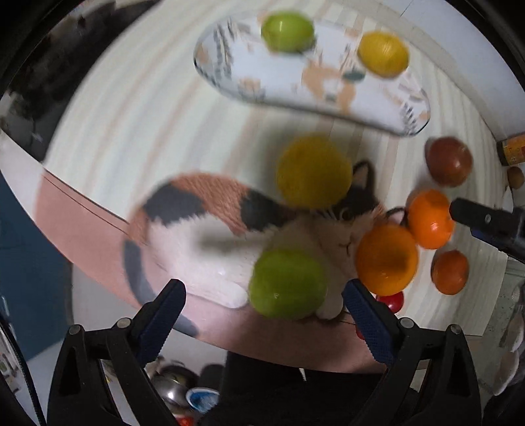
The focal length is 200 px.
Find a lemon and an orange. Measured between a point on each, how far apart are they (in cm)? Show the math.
Lemon: at (314, 173), depth ≈ 12.4 cm
Orange: at (387, 256), depth ≈ 13.1 cm
Offset across the image ≈ 8.4 cm
Depth offset = 13.1 − 12.4 = 0.7 cm
Total distance = √(offset across the image² + depth offset²) = √(8.4² + 0.7²) = 8.4 cm
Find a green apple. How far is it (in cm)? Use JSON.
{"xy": [288, 280], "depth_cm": 12.5}
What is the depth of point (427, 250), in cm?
18.1
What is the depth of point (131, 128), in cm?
16.2
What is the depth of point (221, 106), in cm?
16.7
